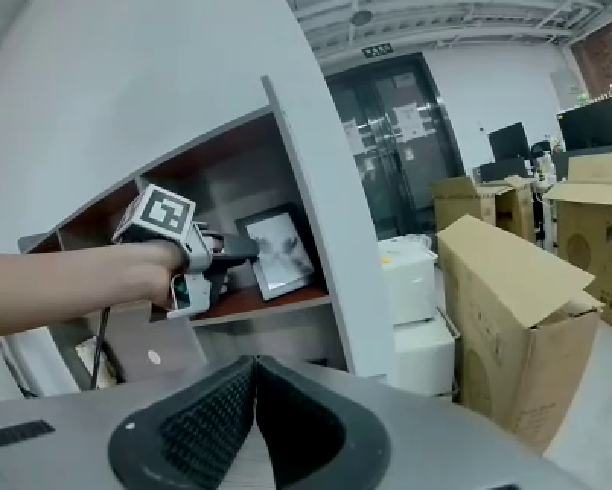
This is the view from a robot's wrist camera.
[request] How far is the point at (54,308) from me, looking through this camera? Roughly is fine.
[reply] Roughly 12 cm.
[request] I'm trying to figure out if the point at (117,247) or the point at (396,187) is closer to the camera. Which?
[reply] I'd say the point at (117,247).
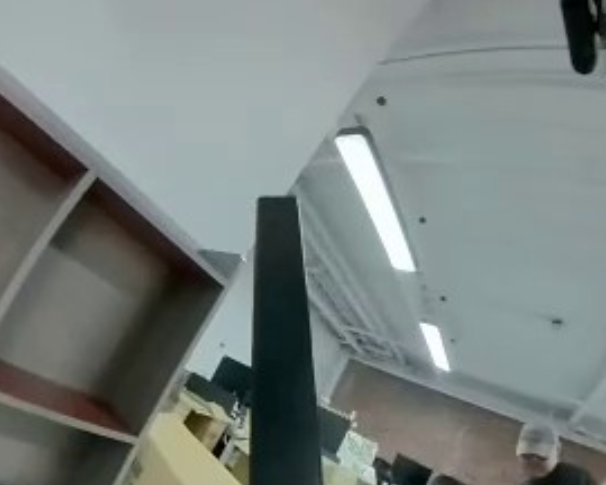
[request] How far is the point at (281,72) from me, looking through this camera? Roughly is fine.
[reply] Roughly 76 cm.
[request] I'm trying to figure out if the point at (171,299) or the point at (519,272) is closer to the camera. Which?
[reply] I'd say the point at (171,299).
